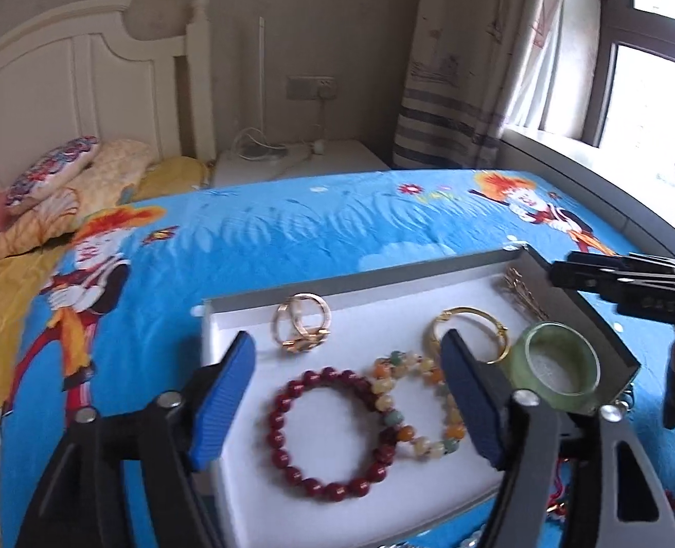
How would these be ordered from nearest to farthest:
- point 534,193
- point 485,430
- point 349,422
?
point 485,430, point 349,422, point 534,193

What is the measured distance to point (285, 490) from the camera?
0.451 ft

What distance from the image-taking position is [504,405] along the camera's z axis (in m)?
0.070

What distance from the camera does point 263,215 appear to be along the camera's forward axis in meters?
0.354

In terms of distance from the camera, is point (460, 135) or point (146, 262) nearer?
point (146, 262)

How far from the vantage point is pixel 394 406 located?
0.591 ft

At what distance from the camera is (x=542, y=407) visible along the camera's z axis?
0.066m

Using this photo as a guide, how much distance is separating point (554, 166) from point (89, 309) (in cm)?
78.2

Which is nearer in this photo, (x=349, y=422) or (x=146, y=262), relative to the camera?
(x=349, y=422)

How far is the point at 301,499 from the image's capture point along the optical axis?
134 mm

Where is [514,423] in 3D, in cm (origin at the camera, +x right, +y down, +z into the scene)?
(4.5, 4.0, 6.7)

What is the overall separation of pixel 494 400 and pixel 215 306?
18.6cm

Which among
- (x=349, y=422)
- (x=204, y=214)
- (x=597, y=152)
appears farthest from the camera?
(x=597, y=152)

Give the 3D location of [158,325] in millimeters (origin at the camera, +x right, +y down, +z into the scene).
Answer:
(-143, 42, 223)

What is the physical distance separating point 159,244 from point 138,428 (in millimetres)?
286

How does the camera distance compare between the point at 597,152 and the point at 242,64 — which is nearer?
the point at 597,152

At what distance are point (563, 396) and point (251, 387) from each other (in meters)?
0.203

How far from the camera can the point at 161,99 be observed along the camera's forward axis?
0.811 metres

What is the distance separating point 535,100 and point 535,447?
2.973 feet

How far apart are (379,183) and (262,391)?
1.108 ft

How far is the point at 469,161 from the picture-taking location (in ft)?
2.312

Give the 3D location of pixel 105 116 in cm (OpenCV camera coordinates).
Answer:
(-80.3, -52.1, 76.9)

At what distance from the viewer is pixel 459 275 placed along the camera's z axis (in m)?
0.265
